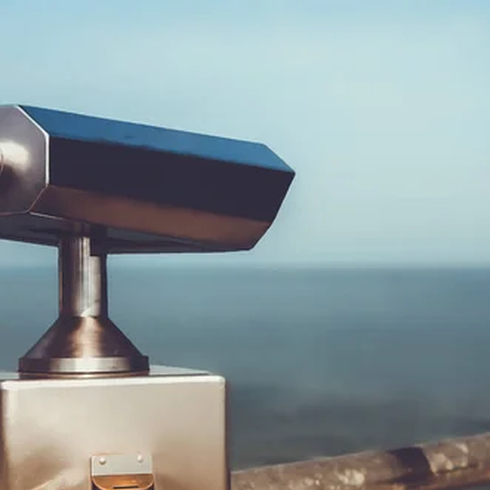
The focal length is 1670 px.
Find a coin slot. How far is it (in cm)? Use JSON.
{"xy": [122, 478], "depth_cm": 177.9}
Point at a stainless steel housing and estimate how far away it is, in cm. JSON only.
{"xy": [74, 179], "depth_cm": 170.2}
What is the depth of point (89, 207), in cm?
173.7
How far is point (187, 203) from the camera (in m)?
1.81
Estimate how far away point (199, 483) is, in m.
1.84
